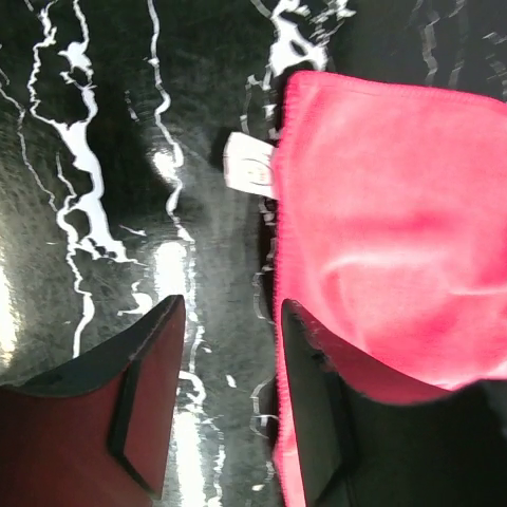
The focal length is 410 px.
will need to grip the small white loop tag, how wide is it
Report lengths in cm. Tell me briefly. About 2.2 cm across.
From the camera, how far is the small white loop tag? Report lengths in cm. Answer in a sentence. The camera is 19.2 cm from the small white loop tag.
